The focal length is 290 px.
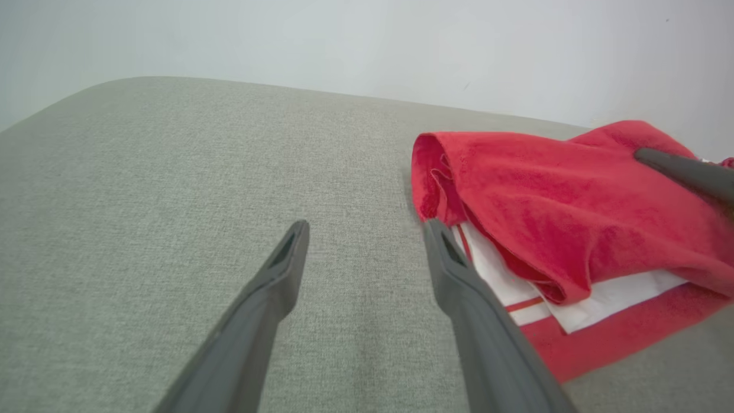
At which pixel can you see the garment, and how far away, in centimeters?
(563, 214), 17.7 centimeters

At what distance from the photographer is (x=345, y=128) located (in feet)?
0.99

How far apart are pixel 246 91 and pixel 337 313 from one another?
0.31 m

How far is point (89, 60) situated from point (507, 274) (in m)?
0.71

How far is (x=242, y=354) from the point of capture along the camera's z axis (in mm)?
63

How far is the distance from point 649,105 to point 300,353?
0.88 meters

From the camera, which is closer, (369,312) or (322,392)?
(322,392)

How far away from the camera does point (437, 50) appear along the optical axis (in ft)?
1.79

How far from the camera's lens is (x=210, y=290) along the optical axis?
15.2cm

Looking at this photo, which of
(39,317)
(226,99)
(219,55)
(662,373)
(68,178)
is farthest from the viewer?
(219,55)

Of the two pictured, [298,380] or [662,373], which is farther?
[662,373]

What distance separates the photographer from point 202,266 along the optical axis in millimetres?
160

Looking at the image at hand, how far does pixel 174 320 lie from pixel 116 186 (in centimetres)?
11.8

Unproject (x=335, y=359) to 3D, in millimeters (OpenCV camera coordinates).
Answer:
(-16, 77, 139)

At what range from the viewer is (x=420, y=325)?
0.16 m

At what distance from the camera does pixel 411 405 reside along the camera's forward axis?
130 millimetres

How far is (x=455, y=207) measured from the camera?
0.674ft

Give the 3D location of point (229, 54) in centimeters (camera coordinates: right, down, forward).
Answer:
(-24.0, -26.6, 50.8)
